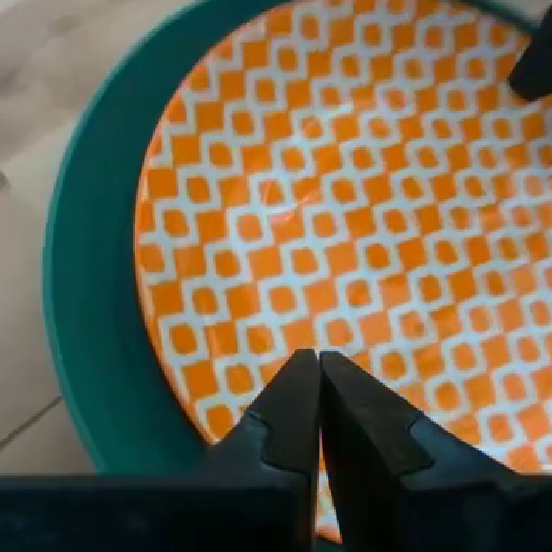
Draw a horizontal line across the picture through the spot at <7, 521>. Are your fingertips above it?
Yes
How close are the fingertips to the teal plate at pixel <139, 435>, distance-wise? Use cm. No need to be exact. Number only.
7
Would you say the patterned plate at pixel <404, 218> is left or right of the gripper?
right
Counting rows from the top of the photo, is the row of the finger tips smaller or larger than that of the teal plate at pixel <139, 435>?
Smaller
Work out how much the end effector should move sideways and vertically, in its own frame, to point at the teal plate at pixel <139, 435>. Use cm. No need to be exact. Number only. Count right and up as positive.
(-5, -4)
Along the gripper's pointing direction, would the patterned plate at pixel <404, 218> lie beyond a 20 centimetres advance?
No
